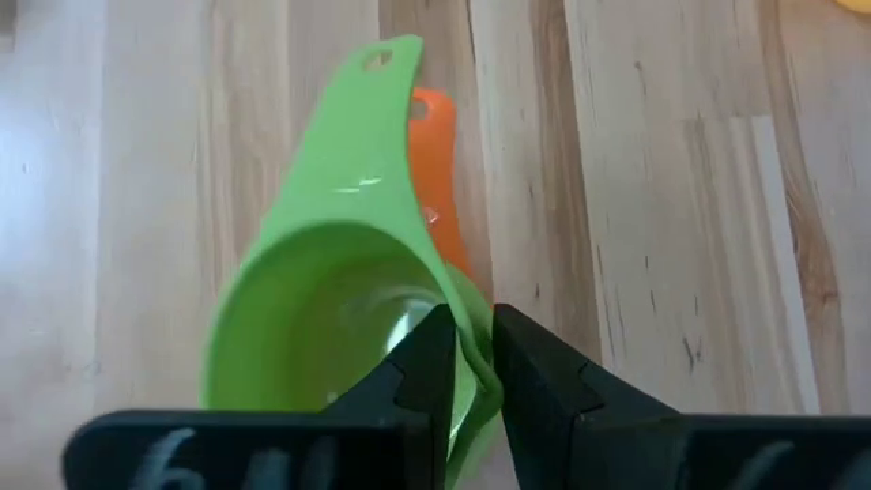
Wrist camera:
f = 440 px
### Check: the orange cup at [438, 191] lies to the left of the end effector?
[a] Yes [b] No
a

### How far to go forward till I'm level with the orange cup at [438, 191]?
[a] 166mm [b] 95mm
b

